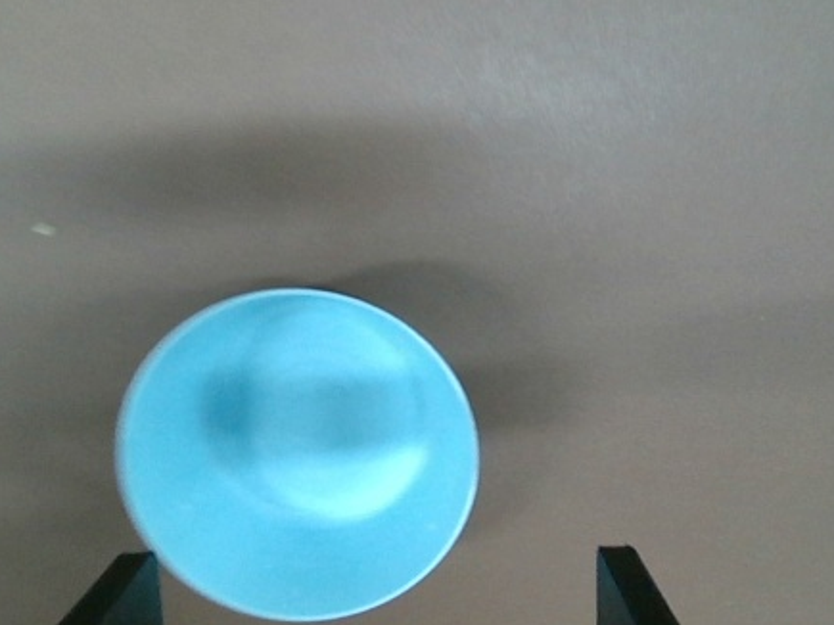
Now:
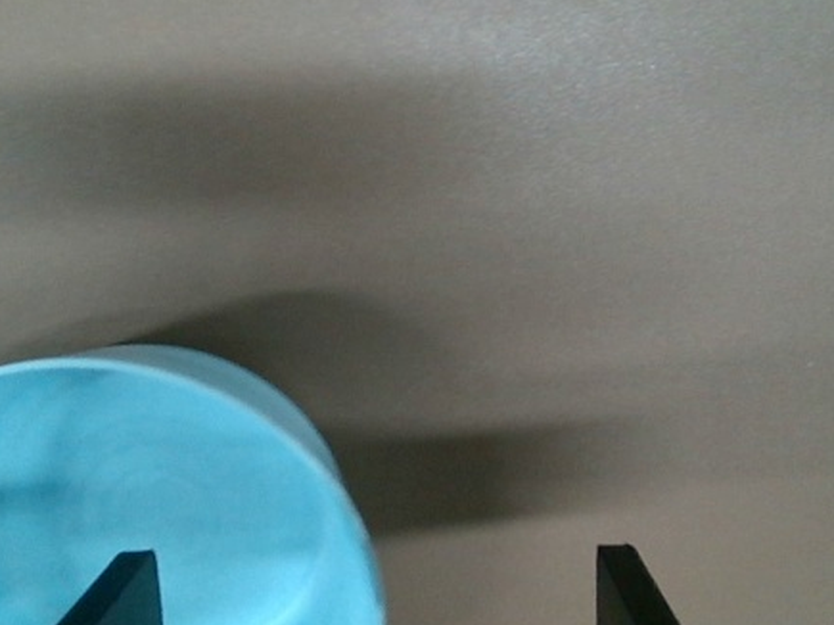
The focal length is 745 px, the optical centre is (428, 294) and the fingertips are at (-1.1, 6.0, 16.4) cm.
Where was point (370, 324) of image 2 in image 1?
[463, 285]
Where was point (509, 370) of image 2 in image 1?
[558, 318]
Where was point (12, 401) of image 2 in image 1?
[245, 320]
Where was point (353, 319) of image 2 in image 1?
[452, 280]
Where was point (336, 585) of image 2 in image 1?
[435, 465]
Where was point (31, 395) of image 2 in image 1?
[256, 317]
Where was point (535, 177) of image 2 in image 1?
[574, 186]
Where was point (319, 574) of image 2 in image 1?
[421, 460]
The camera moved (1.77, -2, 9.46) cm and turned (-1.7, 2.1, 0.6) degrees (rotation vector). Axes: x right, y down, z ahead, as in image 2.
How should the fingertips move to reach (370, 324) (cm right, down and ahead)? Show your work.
Same point in image 1: (463, 285)
Lens distortion: small
Without the rotation = (463, 285) rotated by (1.7, -2.1, -0.6) degrees = (435, 263)
Parallax in x = 435 - 370 = 65 px
Pixels from centre = 435 - 428 = 7 px
Depth = (focal length * move right - pixels from centre * move ahead) / parallax = (745 * 1.77 - 7 * 9.46) / 65 = (1318.65 - 66.22) / 65 = 1252.43 / 65 = 19.3 cm
Right of the camera = (x - centre x) * depth / focal length = (370 - 428) * 19.3 / 745 = -1.5 cm
Down from the camera = (y - centre y) * depth / focal length = (324 - 294) * 19.3 / 745 = 0.8 cm
Offset = (right, down, depth) - fingertips = (-1.5, 0.8, 19.3) - (-1.1, 6.0, 16.4) = (-0.4, -5.2, 2.9) cm
Would the fingertips close on that exact spot? no
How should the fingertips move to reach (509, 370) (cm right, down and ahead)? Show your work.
Same point in image 1: (558, 318)
Lens distortion: small
Without the rotation = (558, 318) rotated by (1.7, -2.1, -0.6) degrees = (530, 295)
Parallax in y = 295 - 370 = -75 px
Pixels from centre = 295 - 294 = 1 px
Depth = (focal length * move down - pixels from centre * move ahead) / parallax = (745 * (-2) - 1 * 9.46) / (-75) = (-1490 - 9.46) / (-75) = -1499.46 / (-75) = 20.0 cm
Right of the camera = (x - centre x) * depth / focal length = (509 - 428) * 20.0 / 745 = 2.2 cm
Down from the camera = (y - centre y) * depth / focal length = (370 - 294) * 20.0 / 745 = 2.0 cm
Offset = (right, down, depth) - fingertips = (2.2, 2.0, 20.0) - (-1.1, 6.0, 16.4) = (3.3, -4.0, 3.6) cm
Would the fingertips close on that exact spot? no
